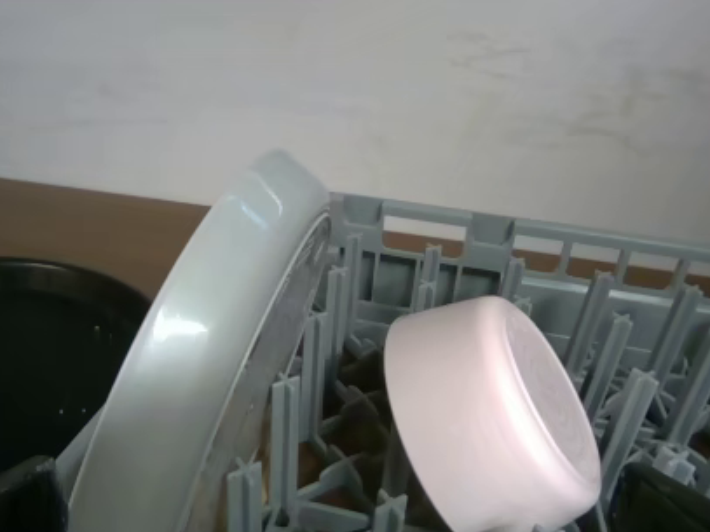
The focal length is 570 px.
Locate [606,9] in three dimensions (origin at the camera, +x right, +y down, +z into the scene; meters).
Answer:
(0.230, -0.235, 0.533)

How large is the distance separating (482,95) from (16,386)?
1.584 feet

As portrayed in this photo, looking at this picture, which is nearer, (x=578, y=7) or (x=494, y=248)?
(x=494, y=248)

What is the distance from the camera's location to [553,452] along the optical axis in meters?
0.218

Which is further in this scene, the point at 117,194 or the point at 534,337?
the point at 117,194

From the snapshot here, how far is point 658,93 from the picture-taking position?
1.826ft

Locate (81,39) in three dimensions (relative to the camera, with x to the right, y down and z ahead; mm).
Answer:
(-299, -247, 607)

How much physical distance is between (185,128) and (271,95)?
0.356 ft

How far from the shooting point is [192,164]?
0.650 metres

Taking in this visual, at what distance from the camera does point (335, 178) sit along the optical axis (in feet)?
2.081

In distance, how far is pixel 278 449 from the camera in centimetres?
25.6

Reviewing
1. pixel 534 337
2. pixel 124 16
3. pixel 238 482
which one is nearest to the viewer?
pixel 238 482

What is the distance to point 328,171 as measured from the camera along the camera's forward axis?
0.632 m

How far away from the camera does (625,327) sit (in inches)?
13.39

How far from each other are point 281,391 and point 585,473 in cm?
12.8

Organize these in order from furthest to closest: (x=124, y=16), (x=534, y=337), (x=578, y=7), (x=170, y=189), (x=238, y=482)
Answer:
(x=170, y=189) > (x=124, y=16) > (x=578, y=7) > (x=534, y=337) > (x=238, y=482)

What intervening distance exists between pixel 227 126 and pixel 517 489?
20.34 inches

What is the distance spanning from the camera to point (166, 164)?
65.5 centimetres

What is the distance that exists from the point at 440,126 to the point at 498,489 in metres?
0.445

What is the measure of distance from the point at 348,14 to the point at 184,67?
0.185m

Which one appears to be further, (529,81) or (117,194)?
(117,194)

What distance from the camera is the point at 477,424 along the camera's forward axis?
22.1 cm

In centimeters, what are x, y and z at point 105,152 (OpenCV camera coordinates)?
(-29.6, -13.4, 65.9)
